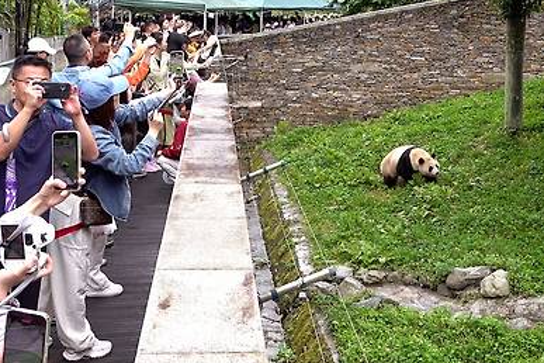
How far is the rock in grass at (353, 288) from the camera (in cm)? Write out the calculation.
Endpoints: (338, 288), (366, 288)
True size ≈ 23.8 cm
Size in pixels = 366 - 338 = 28 px
Focal length ≈ 790 px
Depth = focal length · true size / size in pixels = 790 · 23.8 / 28 = 671.5 cm
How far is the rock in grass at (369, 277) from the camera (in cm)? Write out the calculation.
Endpoints: (355, 276), (386, 277)
True size ≈ 26.8 cm
Size in pixels = √((386 - 355)² + (277 - 276)²) = 31 px
Depth = focal length · true size / size in pixels = 790 · 26.8 / 31 = 683.0 cm
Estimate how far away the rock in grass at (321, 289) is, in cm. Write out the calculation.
Endpoints: (306, 287), (337, 291)
True size ≈ 25.2 cm
Size in pixels = √((337 - 306)² + (291 - 287)²) = 31 px
Depth = focal length · true size / size in pixels = 790 · 25.2 / 31 = 642.2 cm
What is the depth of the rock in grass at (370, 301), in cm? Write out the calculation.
Endpoints: (356, 306), (382, 297)
True size ≈ 22.0 cm
Size in pixels = √((382 - 356)² + (306 - 297)²) = 28 px
Depth = focal length · true size / size in pixels = 790 · 22.0 / 28 = 620.7 cm
